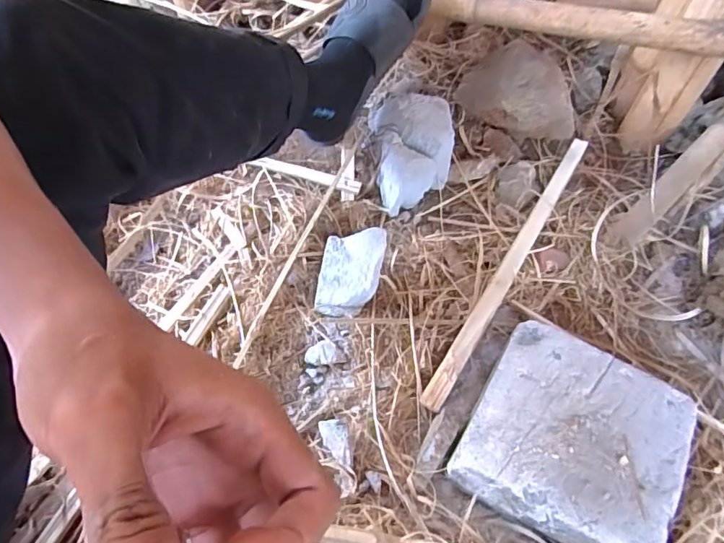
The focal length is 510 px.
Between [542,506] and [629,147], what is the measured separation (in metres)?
0.66

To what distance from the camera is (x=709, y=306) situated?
0.69 meters

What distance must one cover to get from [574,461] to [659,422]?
0.359ft

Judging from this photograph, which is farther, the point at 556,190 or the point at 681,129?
the point at 681,129

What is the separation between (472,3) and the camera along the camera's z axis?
765 millimetres

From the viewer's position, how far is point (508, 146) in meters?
0.86

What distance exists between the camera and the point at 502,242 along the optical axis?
0.75m

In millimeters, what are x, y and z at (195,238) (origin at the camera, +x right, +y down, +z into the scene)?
(-230, -46, 697)

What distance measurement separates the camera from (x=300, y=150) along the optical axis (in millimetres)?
830

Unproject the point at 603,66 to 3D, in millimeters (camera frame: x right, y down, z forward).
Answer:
(482, -411, 1026)

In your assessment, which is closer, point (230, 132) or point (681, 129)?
point (230, 132)

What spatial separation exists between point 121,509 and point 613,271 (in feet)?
2.44

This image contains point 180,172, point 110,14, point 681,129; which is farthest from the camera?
point 681,129

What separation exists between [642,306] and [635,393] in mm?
217

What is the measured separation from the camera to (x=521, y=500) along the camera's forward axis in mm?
498

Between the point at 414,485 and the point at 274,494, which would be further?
the point at 414,485

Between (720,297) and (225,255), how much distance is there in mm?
674

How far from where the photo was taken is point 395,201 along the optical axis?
756 millimetres

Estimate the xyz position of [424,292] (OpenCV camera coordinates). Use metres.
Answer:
(0.084, 0.028, 0.686)

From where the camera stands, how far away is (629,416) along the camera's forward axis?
0.54 m

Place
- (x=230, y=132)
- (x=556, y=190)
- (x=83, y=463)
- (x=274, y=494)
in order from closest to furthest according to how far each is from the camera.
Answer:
(x=83, y=463)
(x=274, y=494)
(x=230, y=132)
(x=556, y=190)

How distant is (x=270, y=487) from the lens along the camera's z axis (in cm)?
17.6

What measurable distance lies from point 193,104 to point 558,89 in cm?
62.4
